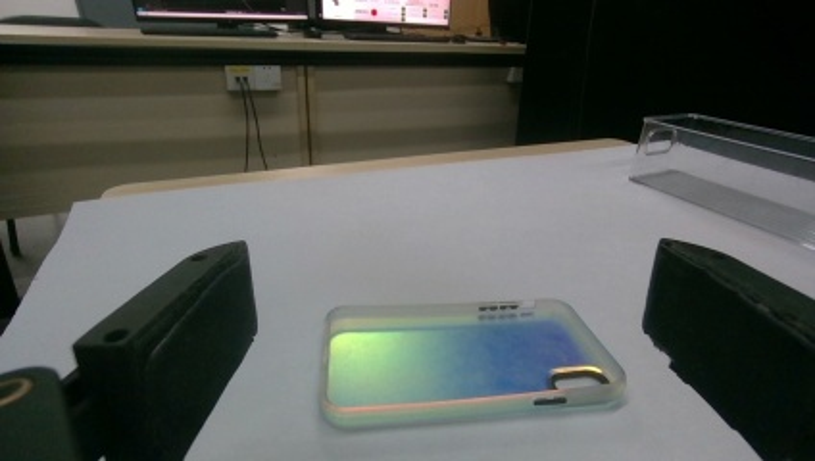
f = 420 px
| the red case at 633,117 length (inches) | No red case in view |
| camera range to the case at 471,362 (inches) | 9 |
